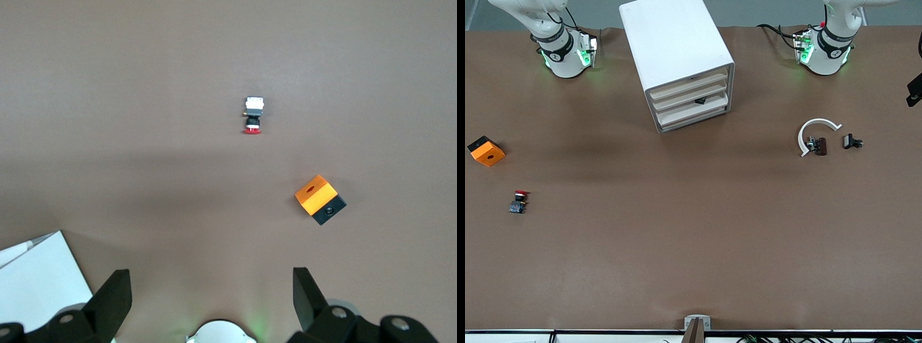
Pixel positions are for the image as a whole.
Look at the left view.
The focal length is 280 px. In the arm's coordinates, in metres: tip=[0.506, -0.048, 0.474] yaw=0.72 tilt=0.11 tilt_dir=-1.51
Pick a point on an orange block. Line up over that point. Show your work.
Orange block: pixel (320, 199)
Where the gripper would land: (237, 155)
Error right in the picture ≈ 0.171 m
Error up in the picture ≈ -0.080 m
Picture right, in the arm's axes = (cos(yaw), sin(yaw)) = (cos(0.72), sin(0.72)) = (0.752, 0.659)
Picture up, in the arm's axes = (-sin(yaw), cos(yaw)) = (-0.659, 0.752)
Move = error right * picture right + error up * picture up = 0.171 * (0.752, 0.659) + (-0.080) * (-0.659, 0.752) = (0.181, 0.053) m
Target = tip + move = (0.506, -0.048) + (0.181, 0.053) = (0.687, 0.005) m
Length of the move = sqrt(0.181^2 + 0.053^2) = 0.189 m
Lined up before moving (within 0.02 m)? 0.189 >= 0.02, so no
